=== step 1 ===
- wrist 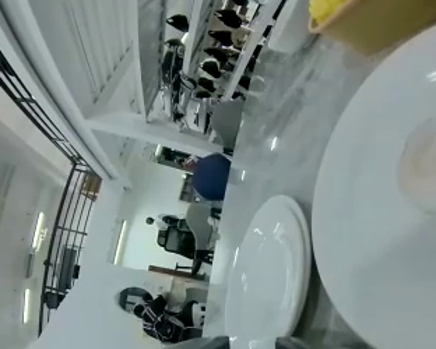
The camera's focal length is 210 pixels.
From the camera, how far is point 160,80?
2.6 meters
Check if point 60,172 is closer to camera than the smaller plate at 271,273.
Nope
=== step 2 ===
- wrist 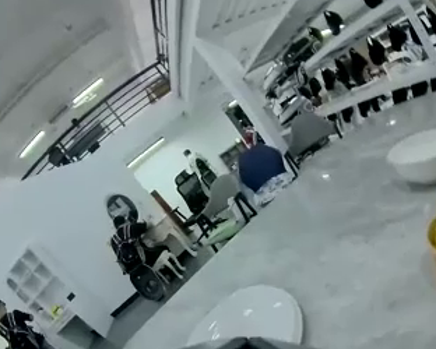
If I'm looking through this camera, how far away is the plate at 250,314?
0.2 meters
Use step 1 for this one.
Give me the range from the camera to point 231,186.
0.5 meters
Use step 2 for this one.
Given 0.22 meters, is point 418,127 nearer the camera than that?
Nope
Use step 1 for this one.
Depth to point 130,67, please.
3.5 meters
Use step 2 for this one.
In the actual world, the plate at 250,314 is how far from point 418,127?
0.5 meters
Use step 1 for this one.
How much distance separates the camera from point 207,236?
1.8 meters
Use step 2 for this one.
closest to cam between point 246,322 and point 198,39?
Point 246,322
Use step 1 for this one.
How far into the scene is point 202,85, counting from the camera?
2.6 meters
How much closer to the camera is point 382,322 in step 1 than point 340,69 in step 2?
1.8 meters
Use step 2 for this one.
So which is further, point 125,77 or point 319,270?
Point 125,77
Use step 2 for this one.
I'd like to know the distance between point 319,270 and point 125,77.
7.6 meters
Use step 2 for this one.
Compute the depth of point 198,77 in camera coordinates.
3.9 meters
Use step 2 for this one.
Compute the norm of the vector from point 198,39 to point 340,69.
1.6 meters
